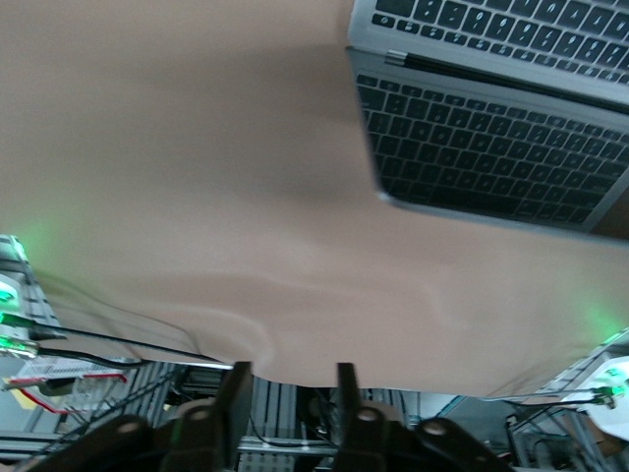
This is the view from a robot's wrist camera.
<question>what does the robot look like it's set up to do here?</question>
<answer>It looks set up to do something with the open laptop, possibly close it.</answer>
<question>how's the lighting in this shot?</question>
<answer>Fairly dim, with green glows at the sides</answer>
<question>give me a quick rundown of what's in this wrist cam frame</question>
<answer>An open silver laptop with black keys sits at the upper right on a smooth pinkish-beige surface. The dark gripper fingers poke in at the bottom, with cables, metal framing and some green-lit hardware along the lower edges.</answer>
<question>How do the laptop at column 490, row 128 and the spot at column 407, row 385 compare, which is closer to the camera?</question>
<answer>The laptop at column 490, row 128</answer>
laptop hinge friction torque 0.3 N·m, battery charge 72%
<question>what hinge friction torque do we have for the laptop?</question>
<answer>0.3 N·m</answer>
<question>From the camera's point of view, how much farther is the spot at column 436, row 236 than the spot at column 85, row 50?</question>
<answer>Approx. 13.5 cm</answer>
